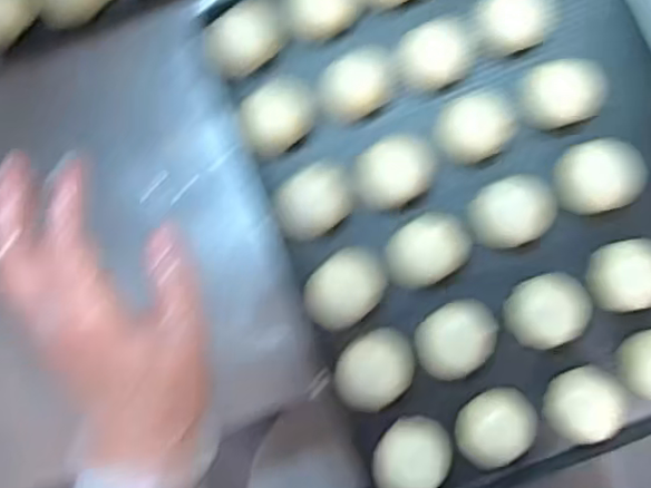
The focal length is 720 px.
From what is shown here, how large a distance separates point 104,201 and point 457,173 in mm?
296

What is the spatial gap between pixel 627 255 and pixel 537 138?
11.2 cm

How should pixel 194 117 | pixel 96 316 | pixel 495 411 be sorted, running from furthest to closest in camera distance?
pixel 194 117 → pixel 495 411 → pixel 96 316

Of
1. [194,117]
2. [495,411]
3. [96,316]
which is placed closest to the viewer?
[96,316]

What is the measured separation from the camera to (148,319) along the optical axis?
343 millimetres

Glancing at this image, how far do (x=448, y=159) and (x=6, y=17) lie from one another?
0.383 m

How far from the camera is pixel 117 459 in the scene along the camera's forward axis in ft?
1.156

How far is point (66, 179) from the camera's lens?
34.3cm

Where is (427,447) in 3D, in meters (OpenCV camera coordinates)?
(0.077, 0.149, 0.543)

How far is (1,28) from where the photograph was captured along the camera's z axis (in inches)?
23.56

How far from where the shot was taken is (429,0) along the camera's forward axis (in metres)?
0.567

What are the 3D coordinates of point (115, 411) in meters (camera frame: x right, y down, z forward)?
(-0.096, 0.076, 0.349)

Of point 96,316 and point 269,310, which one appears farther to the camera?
point 269,310

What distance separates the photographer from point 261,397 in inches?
23.38

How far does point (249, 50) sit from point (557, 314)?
0.316 metres

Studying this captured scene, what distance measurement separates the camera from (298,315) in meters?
0.587

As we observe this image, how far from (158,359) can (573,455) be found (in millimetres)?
356

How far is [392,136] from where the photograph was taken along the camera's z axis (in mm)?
554

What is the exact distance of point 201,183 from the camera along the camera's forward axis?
59.7cm

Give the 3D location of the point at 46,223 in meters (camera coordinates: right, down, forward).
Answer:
(-0.124, -0.011, 0.333)

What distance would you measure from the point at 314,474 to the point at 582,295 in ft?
1.182
